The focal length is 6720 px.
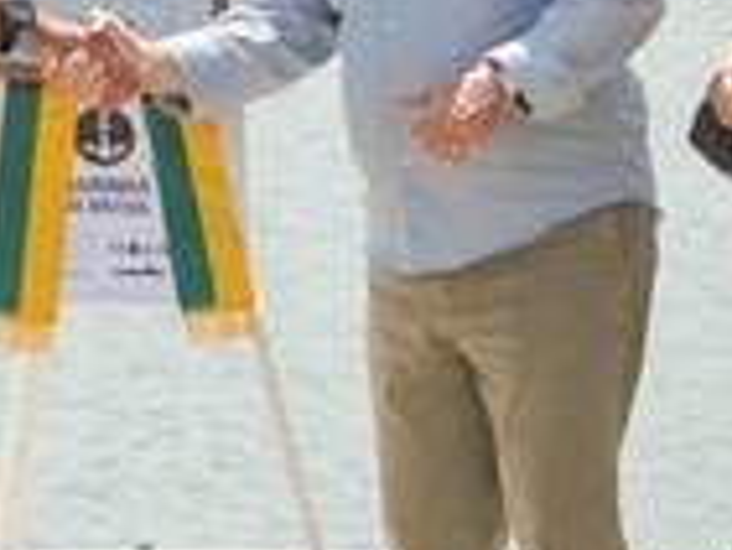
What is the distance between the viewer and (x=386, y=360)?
874cm

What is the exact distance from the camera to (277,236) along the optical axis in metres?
31.0

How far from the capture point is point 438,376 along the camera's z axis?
28.5 ft

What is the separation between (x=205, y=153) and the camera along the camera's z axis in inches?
348

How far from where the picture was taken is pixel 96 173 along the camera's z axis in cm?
881

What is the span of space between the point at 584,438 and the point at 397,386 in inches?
11.2

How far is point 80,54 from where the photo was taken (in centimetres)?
861

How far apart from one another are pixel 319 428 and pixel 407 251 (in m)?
15.5

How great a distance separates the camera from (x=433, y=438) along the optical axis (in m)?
8.70

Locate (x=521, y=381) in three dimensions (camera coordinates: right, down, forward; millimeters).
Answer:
(197, 135, 8545)

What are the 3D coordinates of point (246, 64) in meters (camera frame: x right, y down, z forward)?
(-0.15, -0.27, 8.68)

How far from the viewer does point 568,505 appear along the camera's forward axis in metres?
8.57

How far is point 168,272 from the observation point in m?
8.85

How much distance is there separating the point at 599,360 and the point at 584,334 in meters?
0.04

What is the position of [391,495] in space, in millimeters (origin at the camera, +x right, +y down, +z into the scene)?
(34, 287, 8764)
